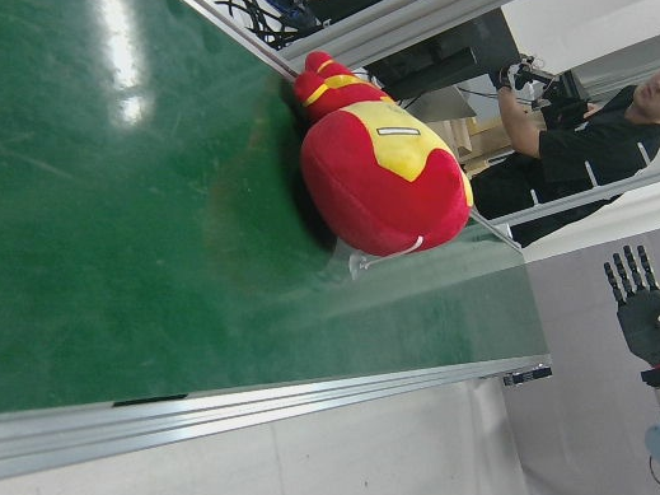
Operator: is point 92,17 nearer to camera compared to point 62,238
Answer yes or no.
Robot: no
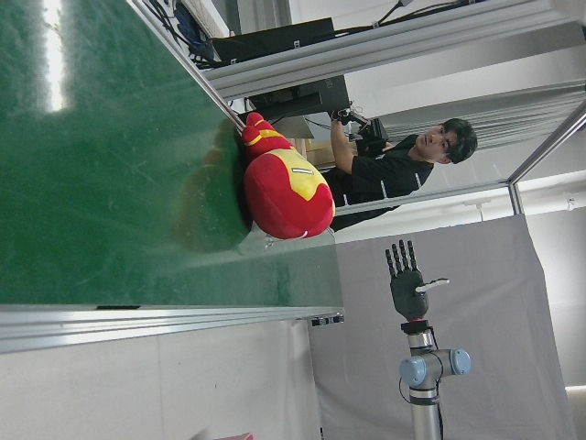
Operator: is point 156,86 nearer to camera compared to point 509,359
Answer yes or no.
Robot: yes
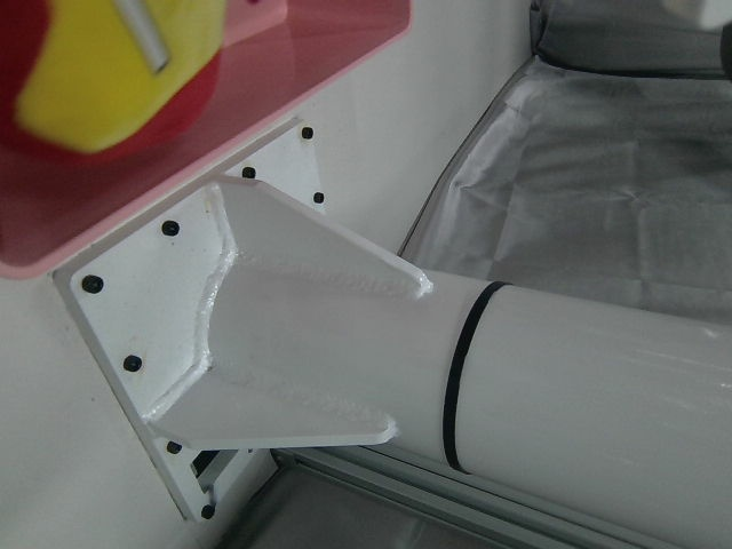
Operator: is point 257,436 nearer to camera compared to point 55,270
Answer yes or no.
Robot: no
